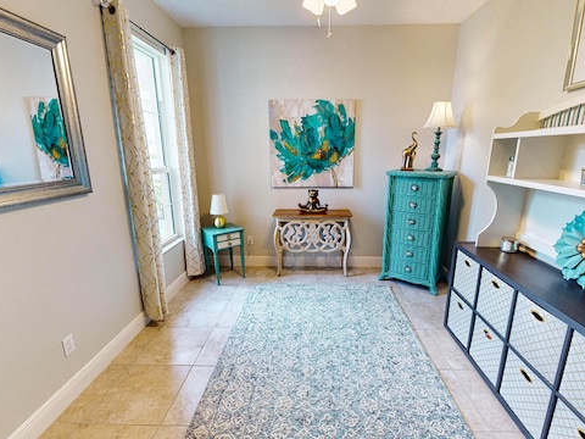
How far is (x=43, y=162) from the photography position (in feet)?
4.87

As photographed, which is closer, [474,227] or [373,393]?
[373,393]

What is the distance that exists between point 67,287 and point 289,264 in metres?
2.26

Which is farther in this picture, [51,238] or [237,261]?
[237,261]

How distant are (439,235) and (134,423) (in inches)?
103

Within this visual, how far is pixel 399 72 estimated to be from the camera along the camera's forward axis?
9.62ft

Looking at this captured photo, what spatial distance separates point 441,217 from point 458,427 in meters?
1.68

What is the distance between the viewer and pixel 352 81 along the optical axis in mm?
3000

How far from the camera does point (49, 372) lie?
1.53 metres

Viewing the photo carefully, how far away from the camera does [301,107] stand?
121 inches

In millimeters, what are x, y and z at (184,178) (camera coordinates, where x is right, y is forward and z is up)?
(-1075, 2946, 413)

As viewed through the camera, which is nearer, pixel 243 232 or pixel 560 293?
pixel 560 293

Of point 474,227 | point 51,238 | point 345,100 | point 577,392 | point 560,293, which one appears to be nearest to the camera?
point 577,392

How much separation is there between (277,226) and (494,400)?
88.8 inches

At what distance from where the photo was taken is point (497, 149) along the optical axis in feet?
5.91

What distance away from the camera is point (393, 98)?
2995 mm

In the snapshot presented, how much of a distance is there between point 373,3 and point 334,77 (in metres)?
0.74

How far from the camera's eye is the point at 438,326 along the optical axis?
2.22 m

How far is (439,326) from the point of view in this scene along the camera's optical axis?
2.22 metres

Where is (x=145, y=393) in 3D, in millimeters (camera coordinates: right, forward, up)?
(-835, 1687, -997)

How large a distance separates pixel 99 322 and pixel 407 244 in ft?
8.46

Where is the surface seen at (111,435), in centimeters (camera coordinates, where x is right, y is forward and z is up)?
(-88, 144, -106)

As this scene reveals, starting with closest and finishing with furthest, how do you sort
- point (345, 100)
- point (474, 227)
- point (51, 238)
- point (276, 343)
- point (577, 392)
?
point (577, 392) → point (51, 238) → point (276, 343) → point (474, 227) → point (345, 100)
